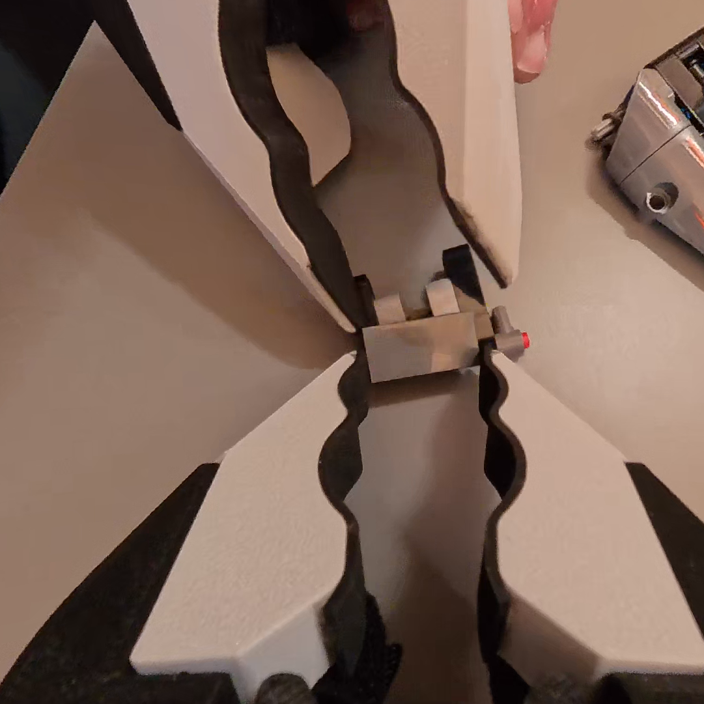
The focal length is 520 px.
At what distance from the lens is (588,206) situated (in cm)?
17.0

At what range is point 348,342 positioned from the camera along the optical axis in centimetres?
16.8

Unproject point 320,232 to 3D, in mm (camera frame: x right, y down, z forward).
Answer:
(-6, -30, 145)

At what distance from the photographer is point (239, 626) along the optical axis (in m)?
0.07

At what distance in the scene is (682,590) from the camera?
2.45 inches

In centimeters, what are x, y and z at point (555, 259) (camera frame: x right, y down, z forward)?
(6.7, -2.9, 16.6)

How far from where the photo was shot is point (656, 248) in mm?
161

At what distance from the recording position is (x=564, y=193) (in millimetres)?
173

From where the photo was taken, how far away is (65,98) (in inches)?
8.65

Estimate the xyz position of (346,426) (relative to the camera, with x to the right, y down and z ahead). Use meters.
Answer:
(0.000, 0.015, 0.102)

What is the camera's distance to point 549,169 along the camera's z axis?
177 millimetres

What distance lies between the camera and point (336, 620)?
68mm
